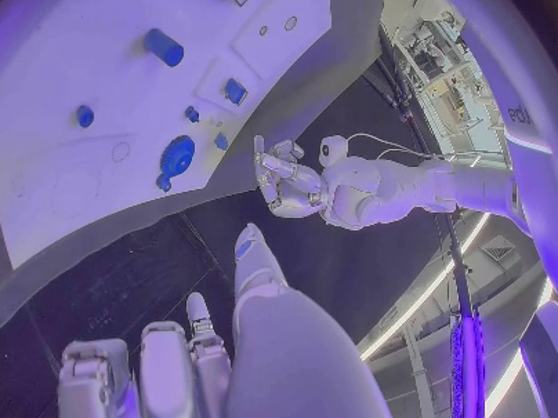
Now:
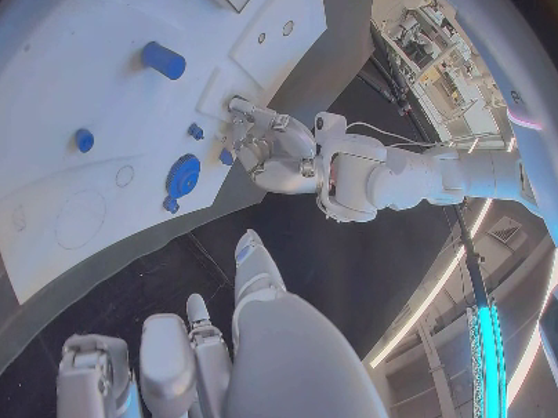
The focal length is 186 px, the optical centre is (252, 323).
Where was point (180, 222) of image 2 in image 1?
[172, 201]
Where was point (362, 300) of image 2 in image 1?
[349, 296]
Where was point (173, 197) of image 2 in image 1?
[166, 176]
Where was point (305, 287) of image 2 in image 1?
[295, 279]
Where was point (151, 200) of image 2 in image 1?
[144, 177]
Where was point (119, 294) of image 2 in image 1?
[108, 269]
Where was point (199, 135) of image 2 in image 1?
[195, 118]
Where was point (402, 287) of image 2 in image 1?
[390, 289]
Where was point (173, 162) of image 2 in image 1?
[168, 141]
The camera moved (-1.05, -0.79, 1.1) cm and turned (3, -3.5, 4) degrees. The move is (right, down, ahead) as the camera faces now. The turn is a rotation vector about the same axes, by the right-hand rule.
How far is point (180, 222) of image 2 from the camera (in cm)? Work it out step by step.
Match in image 1: (172, 201)
Lens distortion: too large to triangulate
Depth by eye ≈ 34.3 cm
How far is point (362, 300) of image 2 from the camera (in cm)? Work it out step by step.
Match in image 1: (349, 296)
Lens distortion: too large to triangulate
Depth by eye ≈ 106.6 cm
